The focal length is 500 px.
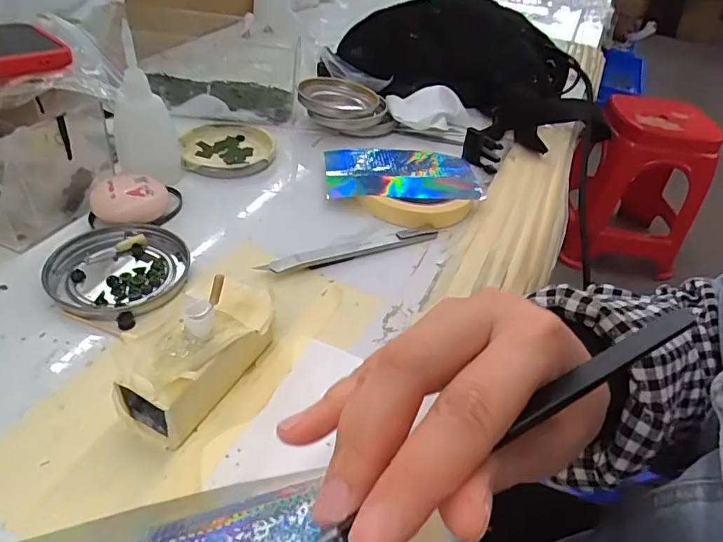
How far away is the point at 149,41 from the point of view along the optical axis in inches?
20.78

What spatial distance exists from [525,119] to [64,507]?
487mm

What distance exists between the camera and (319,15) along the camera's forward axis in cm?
89.1

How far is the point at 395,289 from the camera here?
323 millimetres

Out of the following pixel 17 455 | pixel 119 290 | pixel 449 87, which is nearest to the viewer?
pixel 17 455

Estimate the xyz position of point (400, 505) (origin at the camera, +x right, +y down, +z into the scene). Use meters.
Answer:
(0.010, 0.060, 0.127)

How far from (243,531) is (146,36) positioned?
525mm

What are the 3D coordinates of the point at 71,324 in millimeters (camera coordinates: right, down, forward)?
(-159, 29, 273)

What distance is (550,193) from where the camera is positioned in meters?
0.434

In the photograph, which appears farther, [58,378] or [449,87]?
[449,87]

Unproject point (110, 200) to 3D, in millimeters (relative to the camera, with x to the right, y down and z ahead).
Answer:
(-165, -46, 328)

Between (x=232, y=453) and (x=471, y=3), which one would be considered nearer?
(x=232, y=453)

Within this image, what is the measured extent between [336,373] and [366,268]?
91 mm

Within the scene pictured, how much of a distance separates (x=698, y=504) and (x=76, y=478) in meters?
0.271

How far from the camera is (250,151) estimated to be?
438mm

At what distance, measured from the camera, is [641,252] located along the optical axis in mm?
1601

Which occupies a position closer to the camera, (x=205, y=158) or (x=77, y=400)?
(x=77, y=400)

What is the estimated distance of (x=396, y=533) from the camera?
12.5 centimetres

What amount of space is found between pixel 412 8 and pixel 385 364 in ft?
1.696

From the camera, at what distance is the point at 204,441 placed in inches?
9.03

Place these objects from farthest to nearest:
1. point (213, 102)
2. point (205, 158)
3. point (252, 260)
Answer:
point (213, 102)
point (205, 158)
point (252, 260)

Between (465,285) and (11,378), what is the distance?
25.7cm

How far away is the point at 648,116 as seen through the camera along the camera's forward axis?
4.930ft
